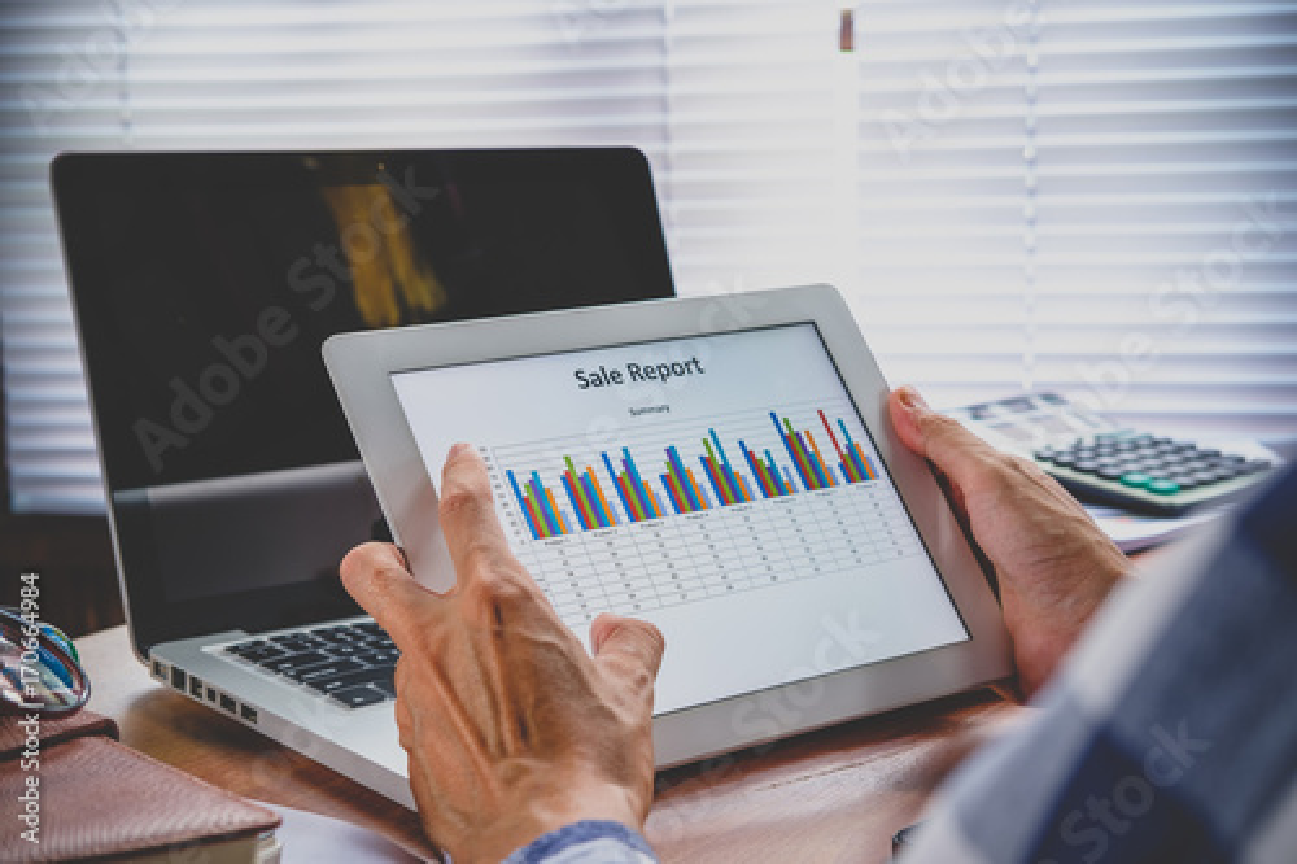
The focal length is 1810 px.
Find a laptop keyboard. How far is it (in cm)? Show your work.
Pixel: (330, 660)
Edge pixels: (226, 647), (395, 670)
Size in the image = √((395 − 226)² + (670 − 647)²) = 171 px
True size ≈ 6.8 cm
Distance = focal length × true size / size in the image = 1810 × 6.8 / 171 = 72.0 cm
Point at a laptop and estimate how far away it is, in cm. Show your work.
Pixel: (265, 398)
Edge pixels: (162, 683), (411, 154)
Size in the image = √((411 − 162)² + (683 − 154)²) = 585 px
True size ≈ 26.0 cm
Distance = focal length × true size / size in the image = 1810 × 26.0 / 585 = 80.4 cm
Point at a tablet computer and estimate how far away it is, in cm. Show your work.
Pixel: (693, 499)
Edge pixels: (330, 338), (1005, 649)
Size in the image = √((1005 − 330)² + (649 − 338)²) = 743 px
True size ≈ 27.7 cm
Distance = focal length × true size / size in the image = 1810 × 27.7 / 743 = 67.5 cm
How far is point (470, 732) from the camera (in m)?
0.570
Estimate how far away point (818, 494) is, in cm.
69.7
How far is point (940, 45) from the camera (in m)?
1.223
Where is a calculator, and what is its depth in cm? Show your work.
Pixel: (1116, 455)
Edge pixels: (948, 413), (1249, 489)
Size in the image = √((1249 − 948)² + (489 − 413)²) = 310 px
True size ≈ 16.3 cm
Distance = focal length × true size / size in the image = 1810 × 16.3 / 310 = 95.2 cm
